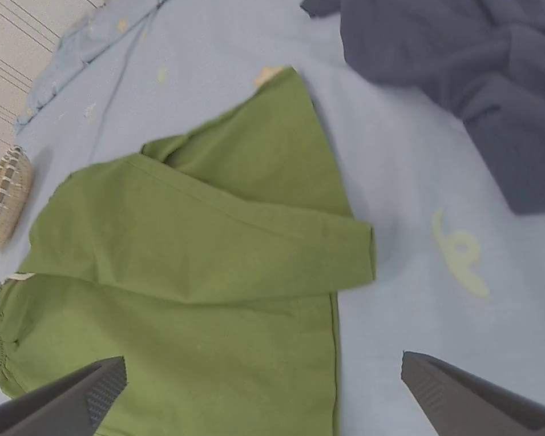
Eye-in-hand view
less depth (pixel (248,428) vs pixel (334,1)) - pixel (248,428)
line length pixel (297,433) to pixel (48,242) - 12.8 inches
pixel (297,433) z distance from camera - 5.9 inches
